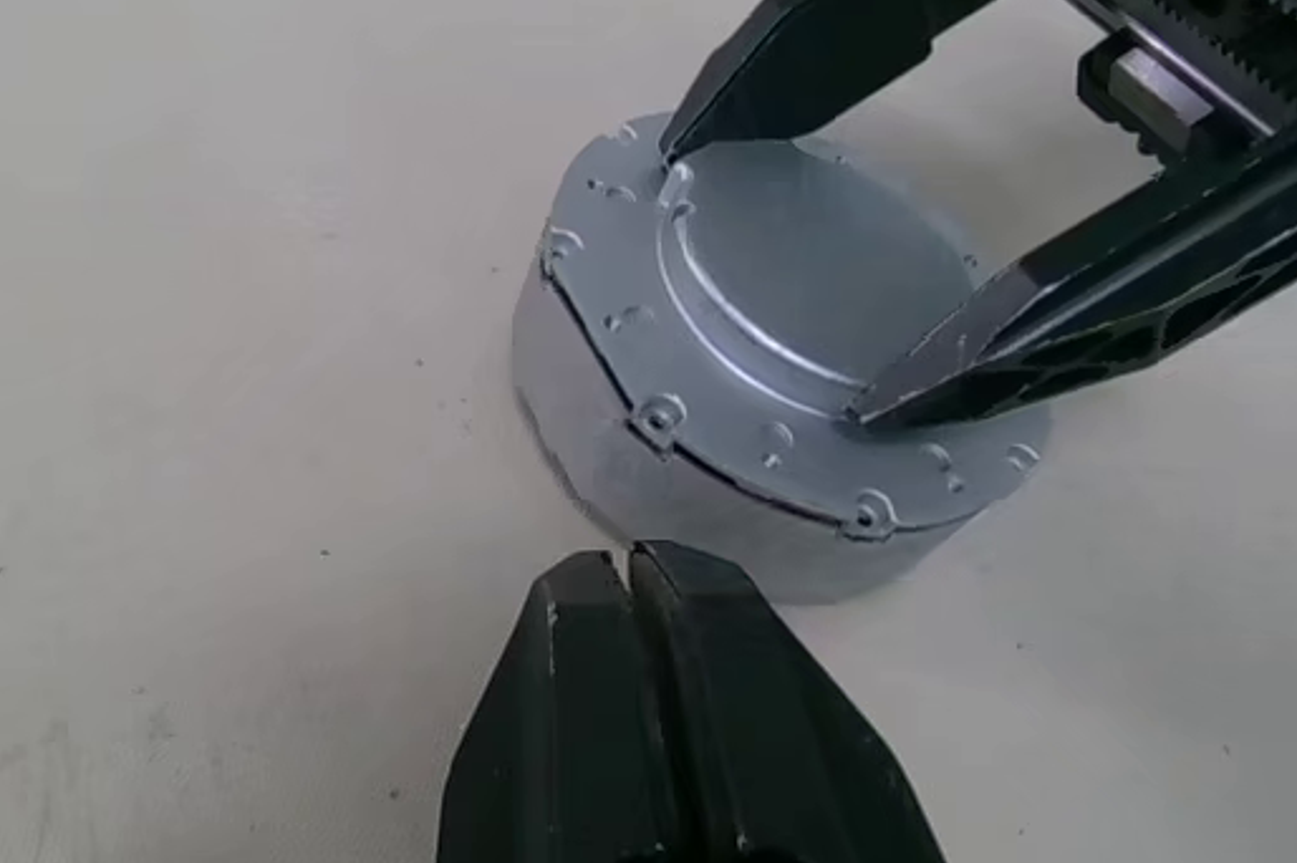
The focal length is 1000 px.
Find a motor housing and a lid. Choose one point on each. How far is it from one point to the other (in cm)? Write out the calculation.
Motor housing: at (712, 516), depth: about 14.8 cm
Lid: at (791, 293), depth: about 15.8 cm
Difference across the image: about 3.8 cm
Depth difference = 15.8 - 14.8 = 1.0 cm
Total distance = sqrt(difference across the image^2 + depth difference^2) = sqrt(3.8^2 + 1.0^2) = 3.9 cm
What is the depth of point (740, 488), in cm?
14.2
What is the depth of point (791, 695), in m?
0.069
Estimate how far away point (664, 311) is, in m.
0.155
